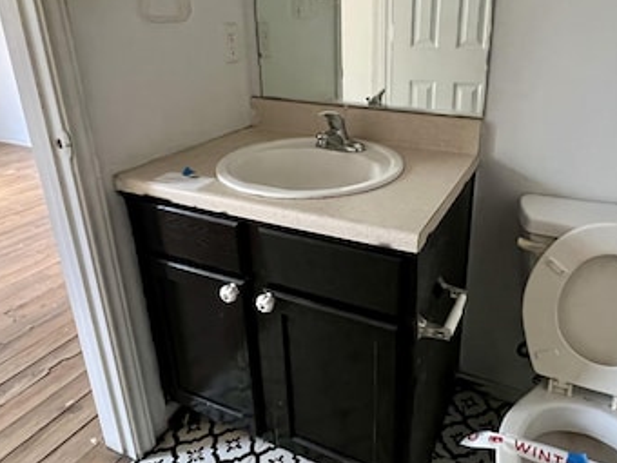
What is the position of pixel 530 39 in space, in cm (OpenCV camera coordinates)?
(56, -49, 112)

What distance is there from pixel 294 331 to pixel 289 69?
844 millimetres

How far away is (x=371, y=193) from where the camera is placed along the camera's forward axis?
1.07m

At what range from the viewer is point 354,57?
4.72 ft

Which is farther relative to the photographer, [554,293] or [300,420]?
[300,420]

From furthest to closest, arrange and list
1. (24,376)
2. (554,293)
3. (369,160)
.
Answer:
(24,376), (369,160), (554,293)

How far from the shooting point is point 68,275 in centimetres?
128

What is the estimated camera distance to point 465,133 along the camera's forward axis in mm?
1281

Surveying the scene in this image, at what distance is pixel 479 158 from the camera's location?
1.31 m

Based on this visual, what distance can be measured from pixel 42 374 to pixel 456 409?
1436 millimetres

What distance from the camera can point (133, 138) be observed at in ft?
4.14

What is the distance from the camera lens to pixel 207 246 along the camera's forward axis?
1184mm

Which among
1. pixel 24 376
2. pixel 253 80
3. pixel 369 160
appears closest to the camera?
pixel 369 160

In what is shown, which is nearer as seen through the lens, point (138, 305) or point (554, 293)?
point (554, 293)

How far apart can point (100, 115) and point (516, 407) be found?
119cm

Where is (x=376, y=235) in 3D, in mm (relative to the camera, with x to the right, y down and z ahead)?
(137, 2, 929)

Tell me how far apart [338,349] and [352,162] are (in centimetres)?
50

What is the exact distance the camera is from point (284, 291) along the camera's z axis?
114 cm

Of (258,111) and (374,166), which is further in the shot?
(258,111)

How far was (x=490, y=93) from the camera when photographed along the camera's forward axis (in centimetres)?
122

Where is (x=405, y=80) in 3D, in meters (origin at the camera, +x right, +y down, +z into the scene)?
(0.29, -0.44, 1.35)

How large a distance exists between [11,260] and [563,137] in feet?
8.61

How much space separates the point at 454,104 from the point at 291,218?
1.99ft
